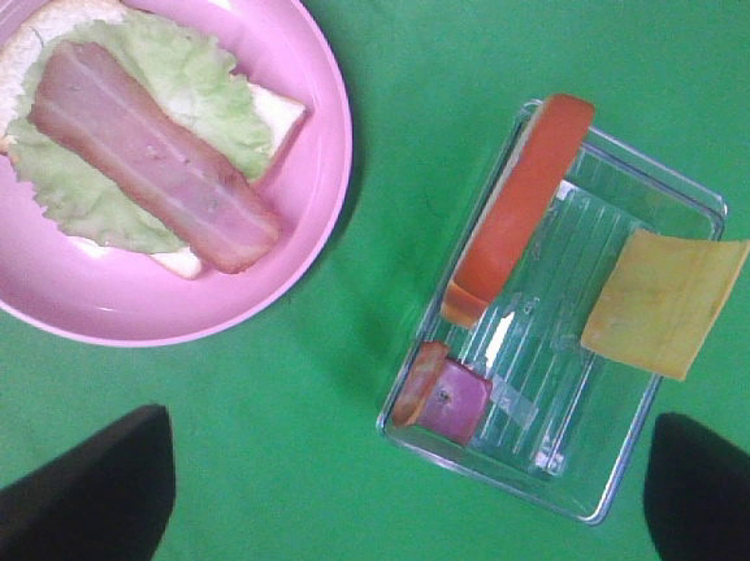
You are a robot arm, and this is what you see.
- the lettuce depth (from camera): 328mm
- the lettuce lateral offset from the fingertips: left: 113mm
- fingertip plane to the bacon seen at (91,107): 232mm
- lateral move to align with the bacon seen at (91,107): left: 153mm
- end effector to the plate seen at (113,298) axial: 213mm
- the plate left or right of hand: left
